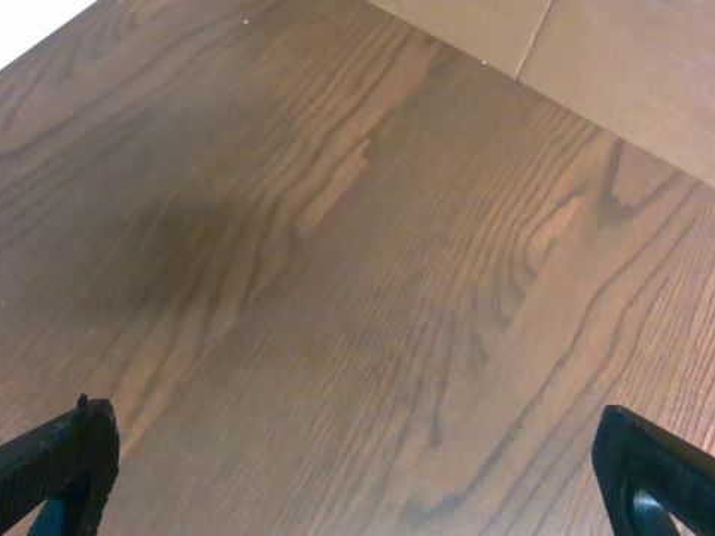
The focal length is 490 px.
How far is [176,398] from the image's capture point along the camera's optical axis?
36.1cm

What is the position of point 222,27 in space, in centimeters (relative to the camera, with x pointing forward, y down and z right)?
(51.5, -25.9, -14.5)

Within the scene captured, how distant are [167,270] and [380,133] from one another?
0.762 feet

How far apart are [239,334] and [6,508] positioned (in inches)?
12.59

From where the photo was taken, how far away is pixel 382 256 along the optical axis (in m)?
0.414

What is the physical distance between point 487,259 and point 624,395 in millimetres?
150

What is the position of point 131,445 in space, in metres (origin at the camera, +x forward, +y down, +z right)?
(0.346, 0.129, -0.163)

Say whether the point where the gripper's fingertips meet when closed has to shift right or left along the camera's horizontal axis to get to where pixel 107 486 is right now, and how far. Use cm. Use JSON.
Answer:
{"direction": "left", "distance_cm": 4.8}

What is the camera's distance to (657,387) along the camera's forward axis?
1.249ft

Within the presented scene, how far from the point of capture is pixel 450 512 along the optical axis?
0.339m

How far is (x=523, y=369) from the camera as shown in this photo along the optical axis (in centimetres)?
38.1

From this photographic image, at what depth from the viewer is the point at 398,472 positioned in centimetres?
34.8

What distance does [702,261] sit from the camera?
0.426 meters

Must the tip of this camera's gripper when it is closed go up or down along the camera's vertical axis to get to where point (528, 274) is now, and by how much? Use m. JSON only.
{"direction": "up", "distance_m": 0.029}

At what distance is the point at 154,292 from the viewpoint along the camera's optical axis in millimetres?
393

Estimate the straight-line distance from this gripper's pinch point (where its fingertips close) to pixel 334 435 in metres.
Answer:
0.276

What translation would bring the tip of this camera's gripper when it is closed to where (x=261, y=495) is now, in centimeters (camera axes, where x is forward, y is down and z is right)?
(24.3, 12.5, -6.7)

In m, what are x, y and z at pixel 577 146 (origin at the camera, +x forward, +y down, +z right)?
(0.469, -0.118, 0.214)

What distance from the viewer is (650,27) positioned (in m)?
0.386

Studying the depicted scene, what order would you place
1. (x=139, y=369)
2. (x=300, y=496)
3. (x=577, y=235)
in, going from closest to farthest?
(x=300, y=496)
(x=139, y=369)
(x=577, y=235)

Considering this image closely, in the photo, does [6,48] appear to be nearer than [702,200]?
No

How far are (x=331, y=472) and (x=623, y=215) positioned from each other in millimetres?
340

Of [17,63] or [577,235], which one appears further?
[17,63]

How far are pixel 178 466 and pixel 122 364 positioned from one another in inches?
3.53

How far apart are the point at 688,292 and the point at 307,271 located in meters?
0.328

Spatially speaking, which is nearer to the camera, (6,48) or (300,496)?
(300,496)

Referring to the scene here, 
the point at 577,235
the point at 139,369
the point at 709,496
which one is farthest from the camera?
the point at 577,235
